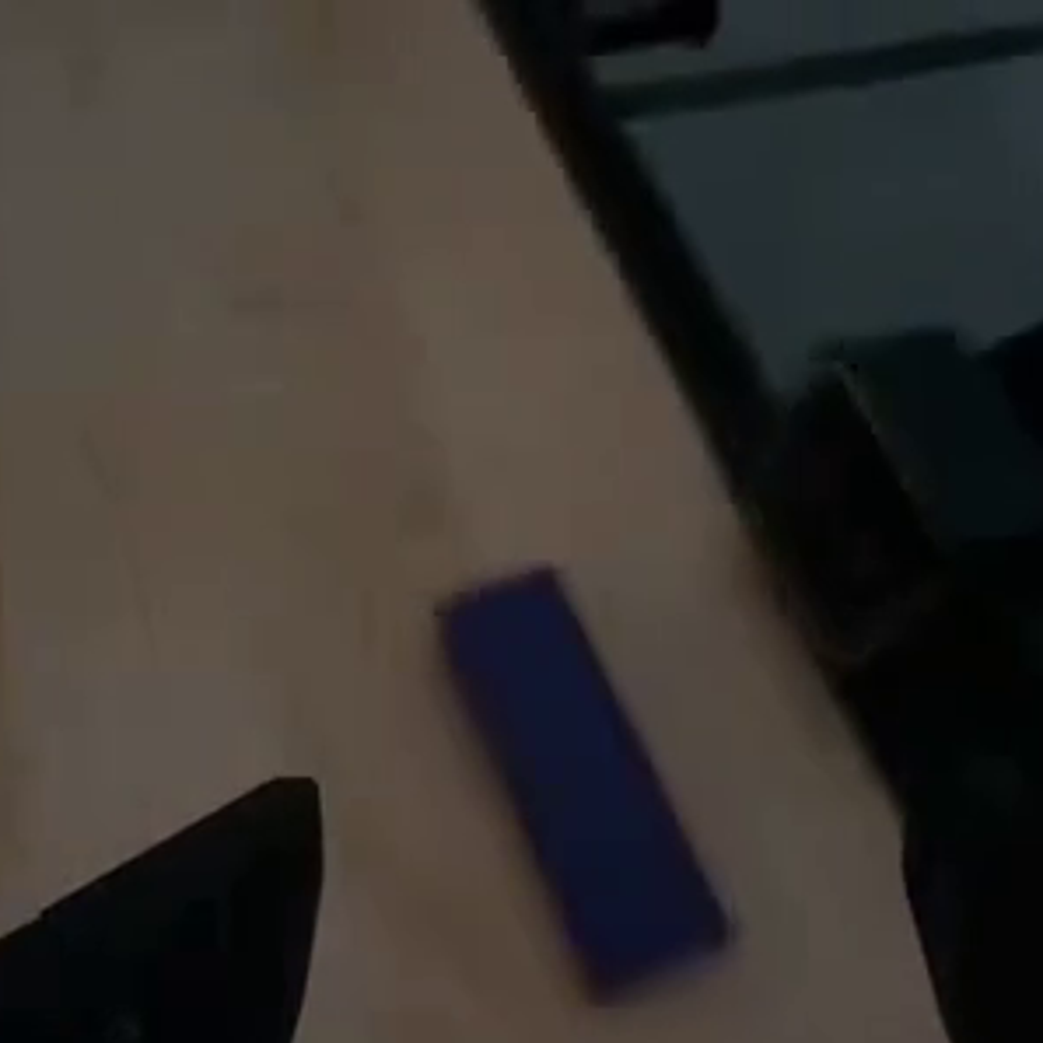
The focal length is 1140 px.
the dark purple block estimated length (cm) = 7
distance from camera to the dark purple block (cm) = 18
